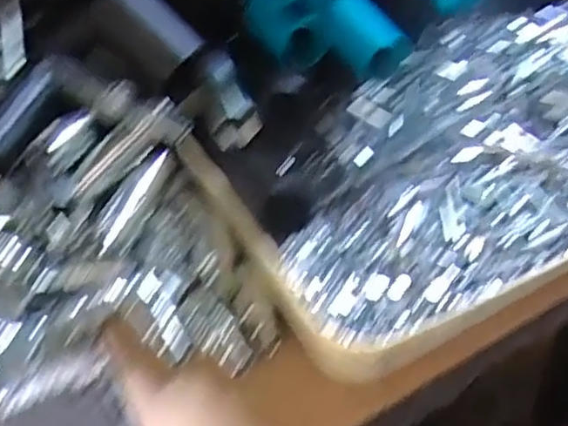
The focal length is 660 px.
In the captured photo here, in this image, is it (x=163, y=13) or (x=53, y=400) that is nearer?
(x=53, y=400)

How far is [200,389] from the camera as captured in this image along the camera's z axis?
0.345 meters

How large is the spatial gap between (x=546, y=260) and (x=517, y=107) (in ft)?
0.332

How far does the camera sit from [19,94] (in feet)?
1.383

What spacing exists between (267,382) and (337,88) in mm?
178

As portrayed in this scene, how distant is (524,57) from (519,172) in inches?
3.38

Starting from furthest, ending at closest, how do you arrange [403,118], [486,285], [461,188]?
[403,118], [461,188], [486,285]

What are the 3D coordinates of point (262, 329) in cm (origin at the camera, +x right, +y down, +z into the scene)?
(-1.1, 6.2, 35.8)

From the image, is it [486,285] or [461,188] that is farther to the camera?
[461,188]

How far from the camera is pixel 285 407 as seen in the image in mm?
337

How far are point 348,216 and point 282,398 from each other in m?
0.105

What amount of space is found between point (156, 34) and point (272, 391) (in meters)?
0.218

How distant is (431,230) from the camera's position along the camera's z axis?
36.3 cm

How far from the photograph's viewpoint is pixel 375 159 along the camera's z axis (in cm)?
39.4

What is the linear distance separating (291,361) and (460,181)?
14.0 cm

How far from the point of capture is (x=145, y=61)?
411mm

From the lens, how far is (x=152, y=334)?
364 millimetres

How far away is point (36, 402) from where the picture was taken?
36.2 cm

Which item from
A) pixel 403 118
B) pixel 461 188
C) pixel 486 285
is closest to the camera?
pixel 486 285

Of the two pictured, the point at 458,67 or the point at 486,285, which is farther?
the point at 458,67

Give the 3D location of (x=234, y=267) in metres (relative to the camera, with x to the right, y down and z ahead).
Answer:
(-0.027, 0.030, 0.379)

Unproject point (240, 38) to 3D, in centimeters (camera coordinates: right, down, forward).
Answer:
(-2.9, -11.7, 44.7)

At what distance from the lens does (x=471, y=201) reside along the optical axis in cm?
36.7
